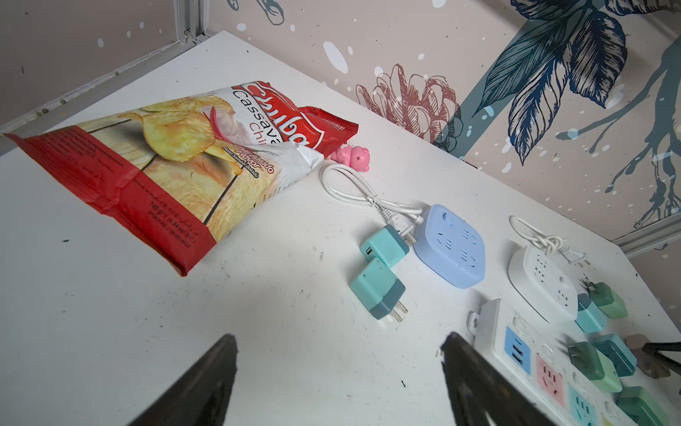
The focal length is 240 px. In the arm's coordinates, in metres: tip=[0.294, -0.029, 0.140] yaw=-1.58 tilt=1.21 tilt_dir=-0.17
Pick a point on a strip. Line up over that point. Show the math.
Strip: pixel (492, 320)
Spot straight below the gripper: (268, 387)
Gap right in the picture ~ 0.247 m
Gap up in the picture ~ 0.067 m
Picture right, in the arm's axes = (cos(yaw), sin(yaw)) = (cos(-1.58), sin(-1.58)) = (-0.009, -1.000)
Picture up, in the arm's axes = (-sin(yaw), cos(yaw)) = (1.000, -0.009)
Move = gap right * picture right + gap up * picture up = 0.247 * (-0.009, -1.000) + 0.067 * (1.000, -0.009) = (0.065, -0.248) m
Goal = tip + move = (0.294, -0.029) + (0.065, -0.248) = (0.359, -0.277) m
Length of the move = sqrt(0.065**2 + (-0.248)**2) = 0.256 m
Lined up before moving (within 0.02 m)? 0.256 >= 0.02, so no
